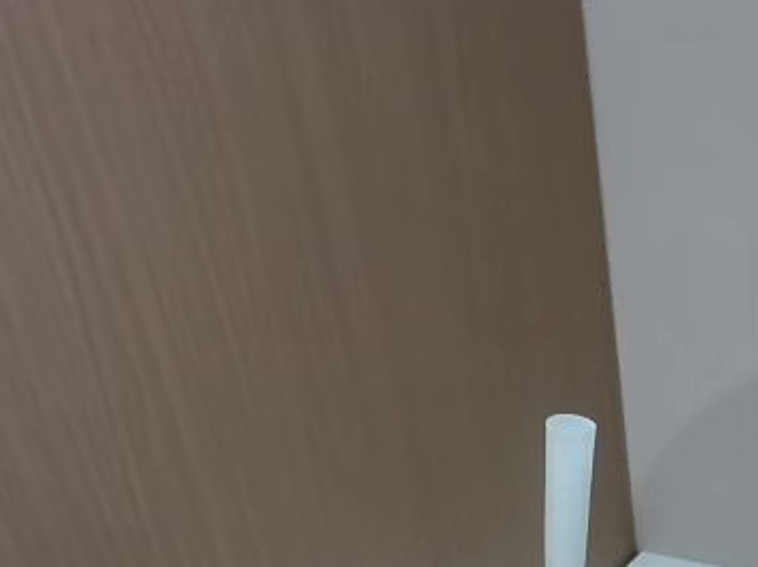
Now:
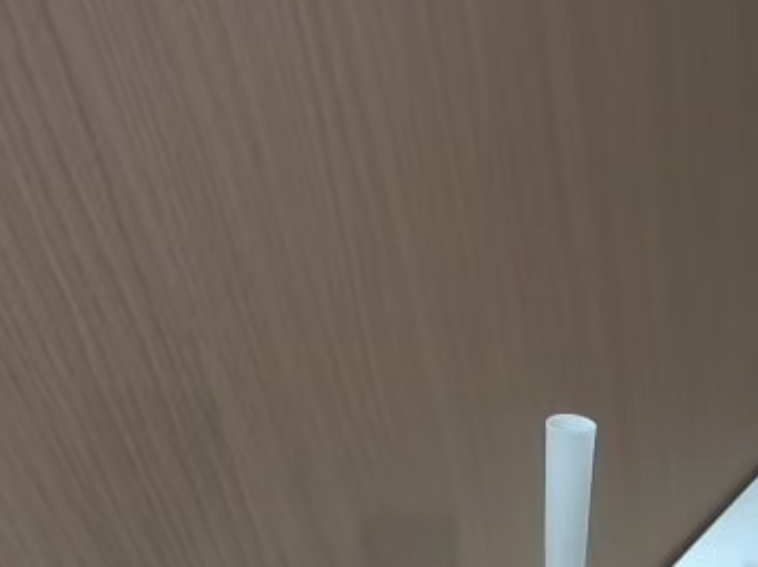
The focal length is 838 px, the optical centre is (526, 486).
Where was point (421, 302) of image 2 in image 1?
[198, 442]
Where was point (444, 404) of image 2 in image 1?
[229, 536]
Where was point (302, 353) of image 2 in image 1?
[63, 494]
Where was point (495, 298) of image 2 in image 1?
[282, 436]
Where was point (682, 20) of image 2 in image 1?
[475, 185]
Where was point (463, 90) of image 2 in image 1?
[238, 252]
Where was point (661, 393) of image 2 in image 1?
[480, 518]
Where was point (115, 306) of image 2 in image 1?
out of view
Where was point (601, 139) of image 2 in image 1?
[393, 289]
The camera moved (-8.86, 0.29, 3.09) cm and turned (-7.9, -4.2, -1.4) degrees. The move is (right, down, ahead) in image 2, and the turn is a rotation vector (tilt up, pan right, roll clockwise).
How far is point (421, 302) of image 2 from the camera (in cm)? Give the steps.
Match in image 1: (198, 442)
Lens distortion: small
With the camera's turn undone = (198, 442) rotated by (7.9, 4.2, 1.4) degrees = (265, 320)
Disparity in x = 265 - 421 = -156 px
Pixels from centre = 265 - 526 = -261 px
Depth = (focal length * move right - pixels from centre * move ahead) / disparity = (838 * (-8.86) - (-261) * 3.09) / (-156) = (-7424.68 - (-806.49)) / (-156) = -6618.19 / (-156) = 42.4 cm
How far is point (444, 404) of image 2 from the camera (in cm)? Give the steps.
Match in image 1: (229, 536)
Lens distortion: small
With the camera's turn undone = (229, 536) rotated by (7.9, 4.2, 1.4) degrees = (296, 414)
Disparity in x = 296 - 444 = -148 px
Pixels from centre = 296 - 526 = -230 px
Depth = (focal length * move right - pixels from centre * move ahead) / disparity = (838 * (-8.86) - (-230) * 3.09) / (-148) = (-7424.68 - (-710.7)) / (-148) = -6713.98 / (-148) = 45.4 cm
